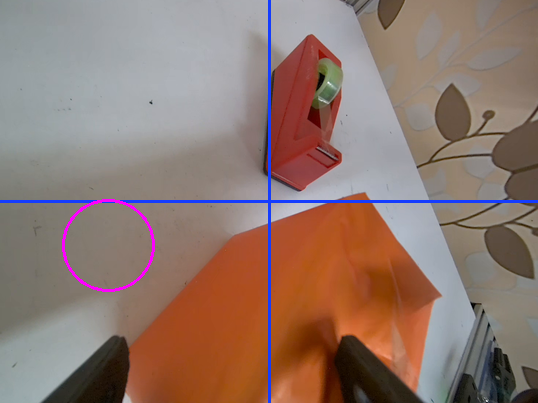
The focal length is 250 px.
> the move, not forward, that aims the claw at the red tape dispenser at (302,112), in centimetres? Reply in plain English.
It needs 7.6 centimetres to the right and 5.8 centimetres up.
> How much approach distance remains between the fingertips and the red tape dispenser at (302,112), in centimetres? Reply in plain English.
Close to 21.2 centimetres.
